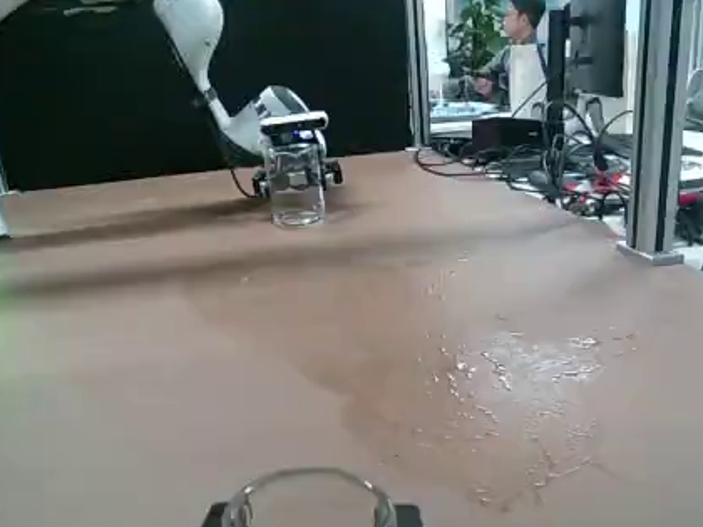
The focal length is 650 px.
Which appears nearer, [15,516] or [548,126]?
[15,516]

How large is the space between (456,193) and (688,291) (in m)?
0.619

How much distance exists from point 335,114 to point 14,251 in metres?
0.998

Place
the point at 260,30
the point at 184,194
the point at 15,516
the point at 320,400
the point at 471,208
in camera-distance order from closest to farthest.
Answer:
the point at 15,516 → the point at 320,400 → the point at 471,208 → the point at 184,194 → the point at 260,30

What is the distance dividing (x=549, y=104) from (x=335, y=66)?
57.5 cm

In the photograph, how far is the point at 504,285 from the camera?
2.296ft

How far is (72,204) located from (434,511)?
4.444 feet

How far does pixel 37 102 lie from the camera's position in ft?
5.545

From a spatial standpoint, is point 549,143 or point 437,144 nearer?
point 549,143

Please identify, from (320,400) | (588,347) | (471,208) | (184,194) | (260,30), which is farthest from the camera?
(260,30)

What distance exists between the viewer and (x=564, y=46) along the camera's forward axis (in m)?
1.587

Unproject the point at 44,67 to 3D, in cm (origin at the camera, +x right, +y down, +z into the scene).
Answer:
(-77.8, -49.4, 167.0)

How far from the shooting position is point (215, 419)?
1.536 ft

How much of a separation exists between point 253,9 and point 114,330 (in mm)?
1282

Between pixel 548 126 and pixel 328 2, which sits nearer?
pixel 548 126

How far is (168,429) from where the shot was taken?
458 mm

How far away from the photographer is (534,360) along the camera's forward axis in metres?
0.517

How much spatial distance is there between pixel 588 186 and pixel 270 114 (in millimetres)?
576

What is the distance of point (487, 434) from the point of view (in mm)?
417

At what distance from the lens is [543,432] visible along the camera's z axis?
41.4cm

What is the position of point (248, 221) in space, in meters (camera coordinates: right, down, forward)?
(-0.179, -0.071, 1.138)

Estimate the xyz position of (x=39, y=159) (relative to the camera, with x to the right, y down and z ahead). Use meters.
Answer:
(-0.825, -0.272, 1.728)

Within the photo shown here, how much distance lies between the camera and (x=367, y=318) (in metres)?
0.640
